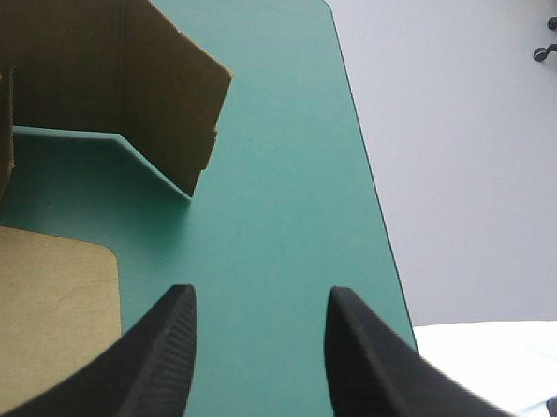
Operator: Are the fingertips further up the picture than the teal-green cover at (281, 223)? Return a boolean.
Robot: false
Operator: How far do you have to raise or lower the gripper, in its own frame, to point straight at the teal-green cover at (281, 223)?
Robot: down: 10.2 cm
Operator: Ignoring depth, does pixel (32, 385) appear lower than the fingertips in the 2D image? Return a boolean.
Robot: true
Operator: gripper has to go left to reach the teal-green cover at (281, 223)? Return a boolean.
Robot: false
